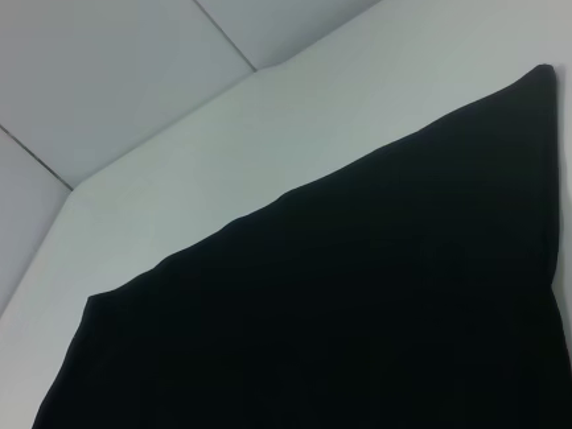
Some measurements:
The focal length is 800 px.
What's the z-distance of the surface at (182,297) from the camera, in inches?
28.8 in.
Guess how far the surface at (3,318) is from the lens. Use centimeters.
105.6 cm.
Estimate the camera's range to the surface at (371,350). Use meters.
0.505 m.
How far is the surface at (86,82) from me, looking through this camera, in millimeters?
1075 mm.
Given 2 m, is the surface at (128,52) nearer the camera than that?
Yep.
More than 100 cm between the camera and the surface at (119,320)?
Nope.
